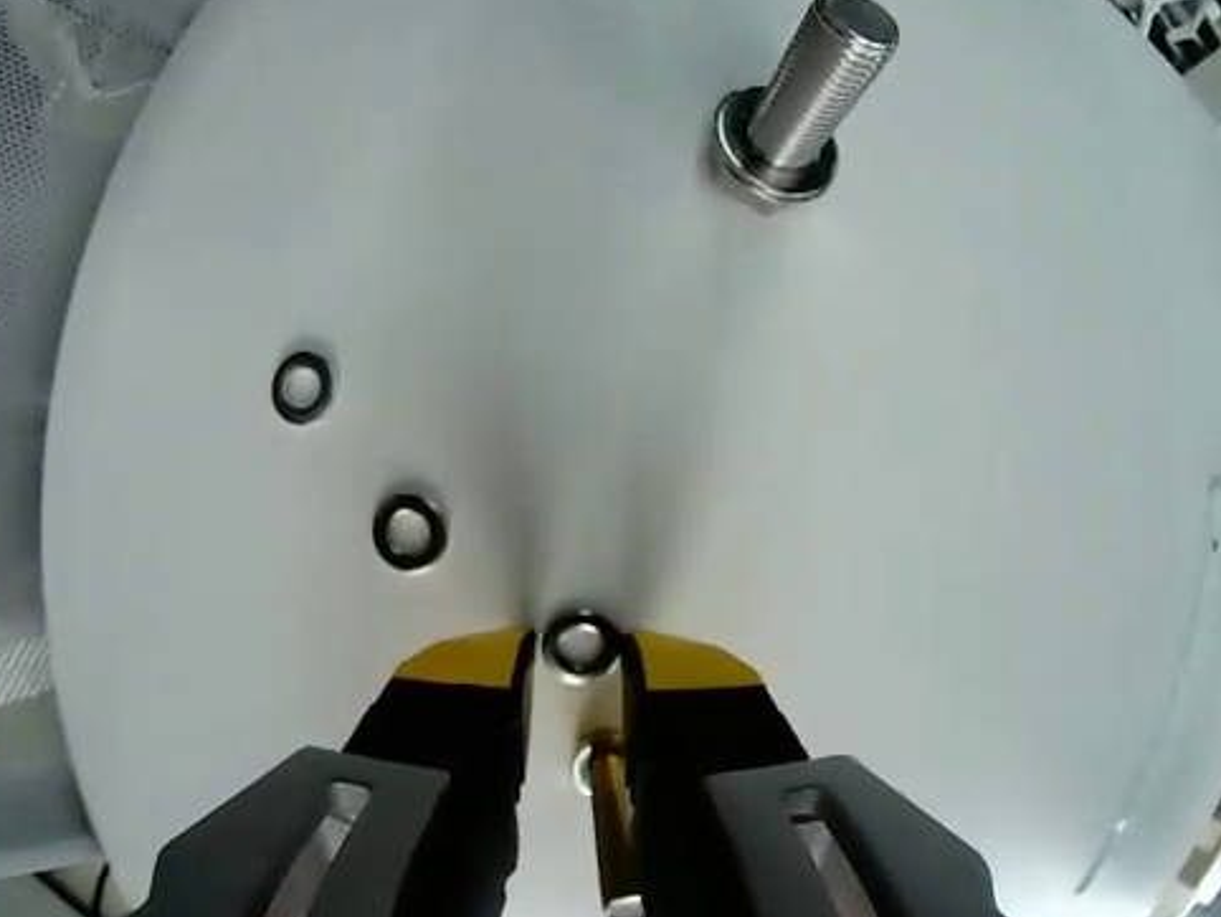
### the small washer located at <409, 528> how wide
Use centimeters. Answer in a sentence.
The small washer located at <409, 528> is roughly 1.8 cm across.

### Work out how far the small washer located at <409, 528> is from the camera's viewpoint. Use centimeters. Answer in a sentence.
Along the camera's viewing axis, the small washer located at <409, 528> is 12.3 cm out.

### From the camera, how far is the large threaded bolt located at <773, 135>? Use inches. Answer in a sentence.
The large threaded bolt located at <773, 135> sits 4.3 in from the camera.

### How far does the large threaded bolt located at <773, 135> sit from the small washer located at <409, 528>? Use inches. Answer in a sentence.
distance from the small washer located at <409, 528> to the large threaded bolt located at <773, 135> is roughly 5.1 in

